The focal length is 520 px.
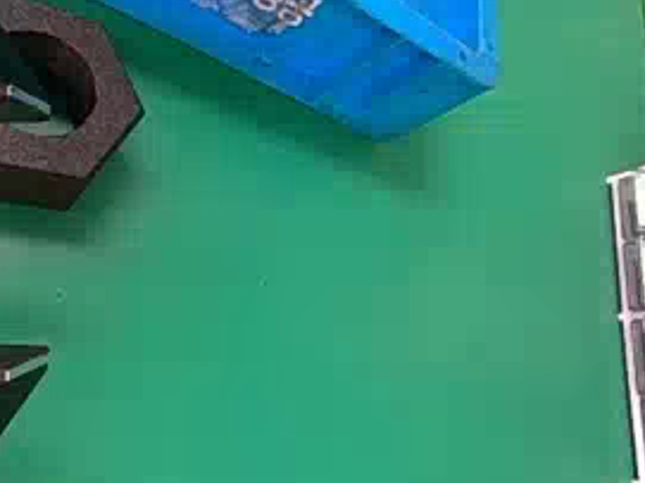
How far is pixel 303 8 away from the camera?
0.985ft

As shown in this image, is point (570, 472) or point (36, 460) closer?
point (36, 460)

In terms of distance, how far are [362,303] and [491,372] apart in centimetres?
14.2

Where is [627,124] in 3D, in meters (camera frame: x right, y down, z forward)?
(0.387, -0.150, 0.694)

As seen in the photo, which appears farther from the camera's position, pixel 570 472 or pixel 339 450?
pixel 570 472

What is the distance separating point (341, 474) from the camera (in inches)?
12.87

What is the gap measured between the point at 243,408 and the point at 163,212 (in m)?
0.123

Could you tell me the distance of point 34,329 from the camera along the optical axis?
237mm

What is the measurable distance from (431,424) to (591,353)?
0.771 ft

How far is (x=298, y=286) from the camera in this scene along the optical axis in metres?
0.337

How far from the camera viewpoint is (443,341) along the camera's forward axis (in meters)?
0.408

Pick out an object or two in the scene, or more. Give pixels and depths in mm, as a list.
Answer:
- nut [48, 165]: 208 mm

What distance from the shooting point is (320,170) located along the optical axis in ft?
1.212

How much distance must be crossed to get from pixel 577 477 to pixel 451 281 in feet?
0.702

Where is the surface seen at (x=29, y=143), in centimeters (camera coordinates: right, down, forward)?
(-12.4, -4.1, 20.5)

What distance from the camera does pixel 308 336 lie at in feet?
1.095

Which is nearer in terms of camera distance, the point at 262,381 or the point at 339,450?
the point at 262,381

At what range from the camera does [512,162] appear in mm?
520
